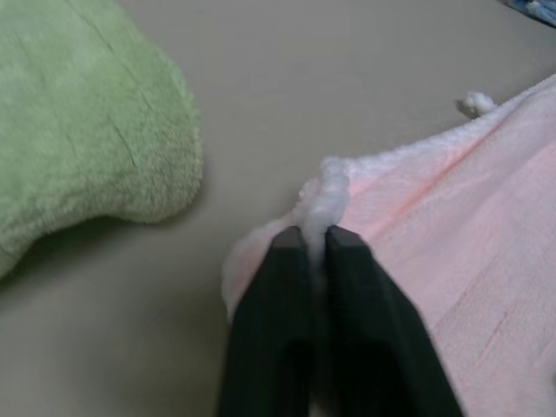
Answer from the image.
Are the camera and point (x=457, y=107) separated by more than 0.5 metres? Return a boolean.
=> False
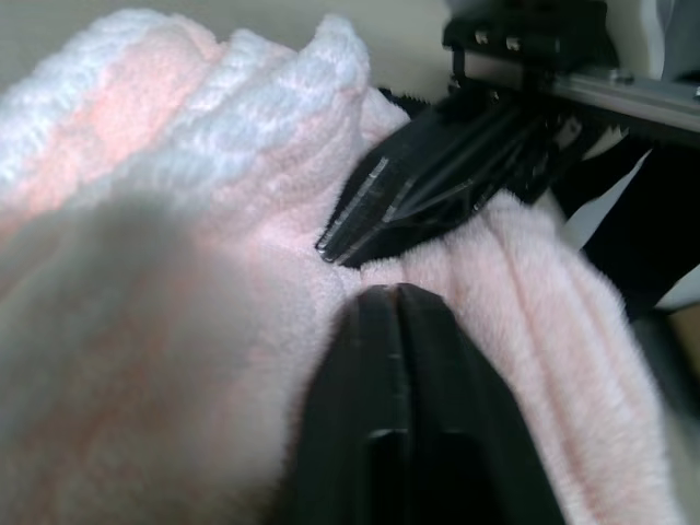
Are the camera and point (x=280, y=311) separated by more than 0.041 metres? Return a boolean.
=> True
